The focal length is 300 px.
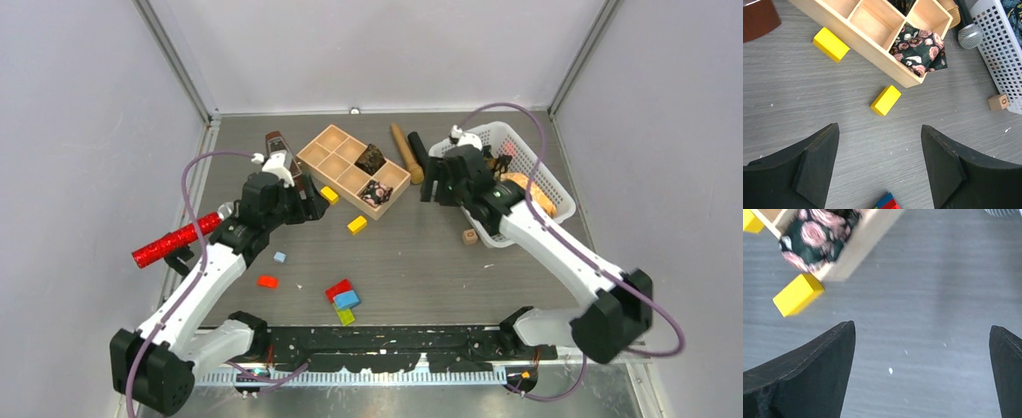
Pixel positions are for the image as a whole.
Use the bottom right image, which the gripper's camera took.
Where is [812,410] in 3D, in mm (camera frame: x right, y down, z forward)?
(-22, 32, 105)

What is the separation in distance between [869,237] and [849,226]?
48 mm

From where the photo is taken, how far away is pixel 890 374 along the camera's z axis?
0.35 meters

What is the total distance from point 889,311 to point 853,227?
0.10m

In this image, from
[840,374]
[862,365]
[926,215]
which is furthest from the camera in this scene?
[862,365]

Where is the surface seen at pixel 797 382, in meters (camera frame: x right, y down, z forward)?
(-0.024, 0.020, 0.092)

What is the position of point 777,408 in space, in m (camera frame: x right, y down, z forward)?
(-0.026, 0.023, 0.081)

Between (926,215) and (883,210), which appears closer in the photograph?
(883,210)

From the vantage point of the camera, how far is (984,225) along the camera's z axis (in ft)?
0.99

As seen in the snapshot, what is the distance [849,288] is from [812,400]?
268 mm

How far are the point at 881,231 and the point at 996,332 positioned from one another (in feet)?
0.75

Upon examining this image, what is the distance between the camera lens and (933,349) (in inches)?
13.12

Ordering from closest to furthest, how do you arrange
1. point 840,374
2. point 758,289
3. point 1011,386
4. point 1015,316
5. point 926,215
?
point 1011,386 < point 840,374 < point 1015,316 < point 926,215 < point 758,289

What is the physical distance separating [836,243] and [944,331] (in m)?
0.15

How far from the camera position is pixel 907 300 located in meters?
0.34

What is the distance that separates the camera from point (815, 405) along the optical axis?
107mm

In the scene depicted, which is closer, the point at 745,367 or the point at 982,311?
the point at 982,311

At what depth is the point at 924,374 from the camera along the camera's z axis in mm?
340

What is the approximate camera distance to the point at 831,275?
330mm

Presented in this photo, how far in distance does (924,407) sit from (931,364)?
0.167ft

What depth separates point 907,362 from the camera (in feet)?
1.14

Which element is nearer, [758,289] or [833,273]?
[833,273]

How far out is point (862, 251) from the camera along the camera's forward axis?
33.8 cm
